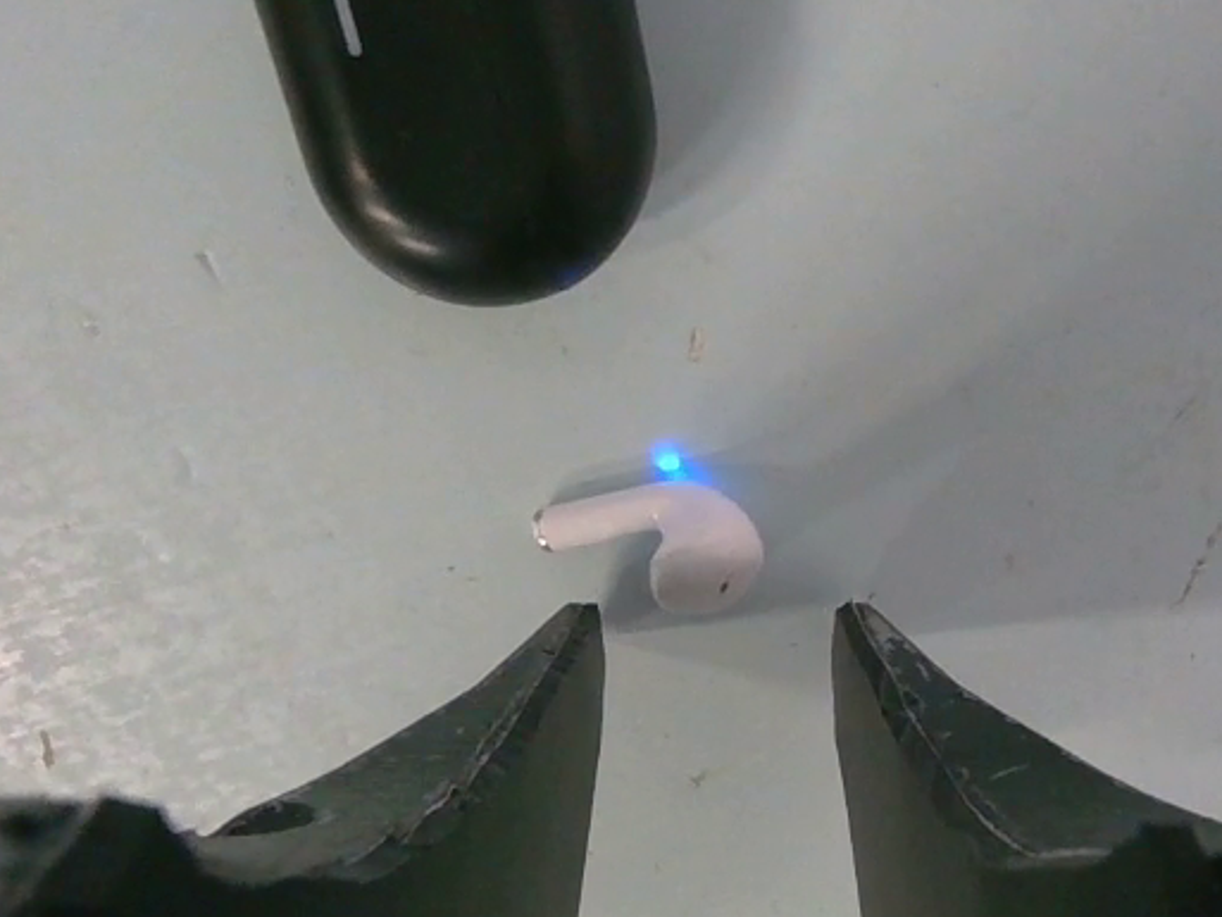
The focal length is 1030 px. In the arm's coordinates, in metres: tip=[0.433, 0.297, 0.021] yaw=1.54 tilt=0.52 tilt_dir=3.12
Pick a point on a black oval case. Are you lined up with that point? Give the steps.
Black oval case: at (446, 96)
Going straight down, the gripper lands at: (717, 612)
Error right in the image ≈ -0.027 m
Error up in the image ≈ 0.071 m
Image right, in the arm's axes = (cos(yaw), sin(yaw)) = (cos(1.54), sin(1.54)) = (0.031, 1.000)
Image up, in the arm's axes = (-sin(yaw), cos(yaw)) = (-1.000, 0.031)
Move = error right * image right + error up * image up = -0.027 * (0.031, 1.000) + 0.071 * (-1.000, 0.031) = (-0.072, -0.025) m
Goal = tip + move = (0.433, 0.297) + (-0.072, -0.025) = (0.361, 0.272) m
Distance to move = sqrt((-0.072)^2 + (-0.025)^2) = 0.076 m
Lined up (within 0.02 m)? 0.076 >= 0.02, so no
